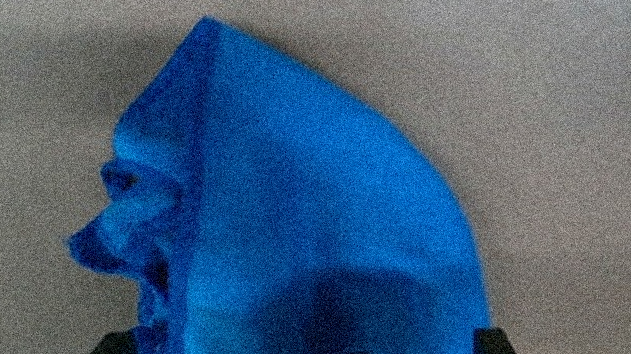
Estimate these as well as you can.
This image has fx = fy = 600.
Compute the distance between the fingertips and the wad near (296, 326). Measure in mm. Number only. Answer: 19
